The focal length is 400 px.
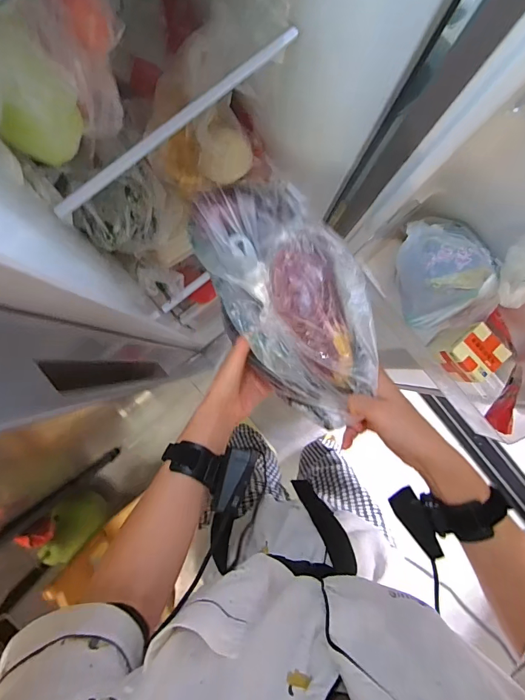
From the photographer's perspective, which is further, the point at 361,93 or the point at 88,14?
the point at 361,93

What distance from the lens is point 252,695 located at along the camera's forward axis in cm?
23.2

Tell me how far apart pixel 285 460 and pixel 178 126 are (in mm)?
1227

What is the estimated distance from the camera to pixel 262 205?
523mm

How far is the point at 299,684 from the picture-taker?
9.49 inches

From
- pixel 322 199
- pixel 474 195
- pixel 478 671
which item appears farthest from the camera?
pixel 322 199

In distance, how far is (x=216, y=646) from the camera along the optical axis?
0.257 meters

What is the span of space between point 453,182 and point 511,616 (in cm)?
44.7

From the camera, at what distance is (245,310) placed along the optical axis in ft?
1.459

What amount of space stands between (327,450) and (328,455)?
4.2 cm

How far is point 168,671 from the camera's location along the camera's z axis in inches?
10.04

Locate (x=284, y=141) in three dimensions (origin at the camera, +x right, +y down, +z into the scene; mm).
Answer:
(44, -420, 812)

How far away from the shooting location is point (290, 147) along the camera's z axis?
31.90 inches

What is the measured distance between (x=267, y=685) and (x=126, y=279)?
62.8cm

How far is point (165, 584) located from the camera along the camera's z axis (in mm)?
385

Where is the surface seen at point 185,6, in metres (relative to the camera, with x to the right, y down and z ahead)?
(-0.118, -0.522, 0.615)

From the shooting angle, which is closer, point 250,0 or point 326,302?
point 326,302

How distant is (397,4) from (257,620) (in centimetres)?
53.2

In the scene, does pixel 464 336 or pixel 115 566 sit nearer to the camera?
pixel 115 566

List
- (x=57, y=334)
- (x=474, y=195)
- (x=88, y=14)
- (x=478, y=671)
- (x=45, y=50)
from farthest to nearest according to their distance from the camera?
(x=57, y=334), (x=474, y=195), (x=88, y=14), (x=45, y=50), (x=478, y=671)

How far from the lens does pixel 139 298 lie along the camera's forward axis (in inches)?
30.07

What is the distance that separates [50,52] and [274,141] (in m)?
0.562

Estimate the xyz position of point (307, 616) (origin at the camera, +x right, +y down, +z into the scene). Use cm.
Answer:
(3.3, 19.6, 29.7)
